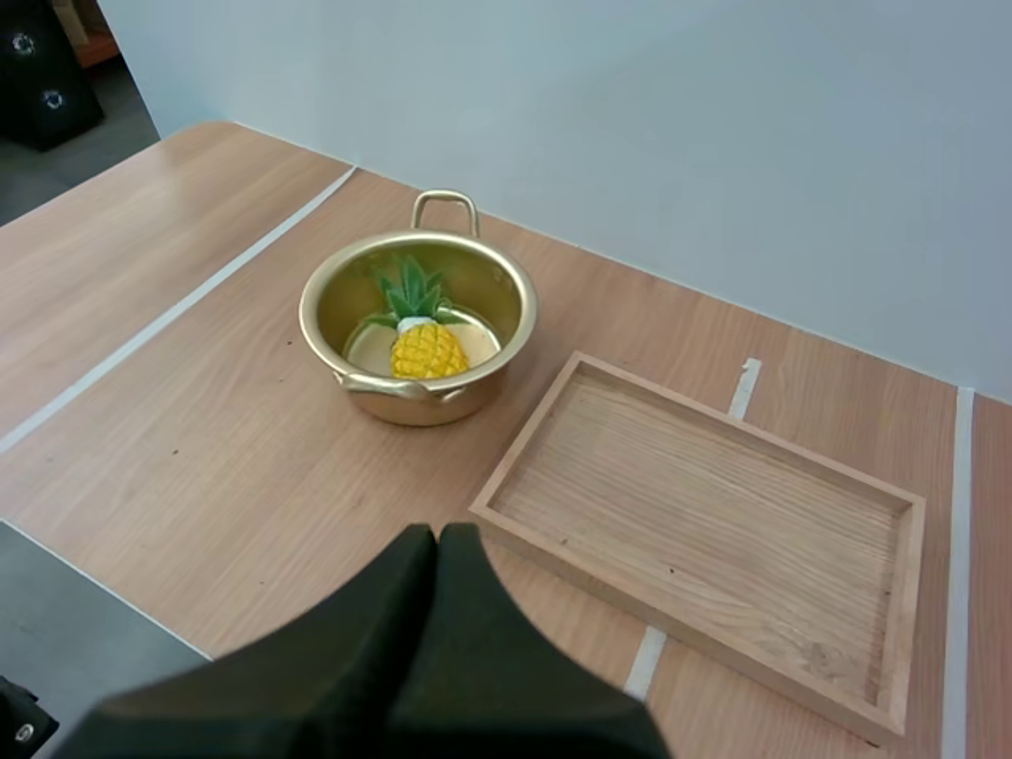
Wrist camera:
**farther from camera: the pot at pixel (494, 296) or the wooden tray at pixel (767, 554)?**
pot

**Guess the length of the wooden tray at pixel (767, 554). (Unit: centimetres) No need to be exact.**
26

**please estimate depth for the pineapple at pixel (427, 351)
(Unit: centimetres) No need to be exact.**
43

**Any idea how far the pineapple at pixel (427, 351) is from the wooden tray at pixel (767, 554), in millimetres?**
260

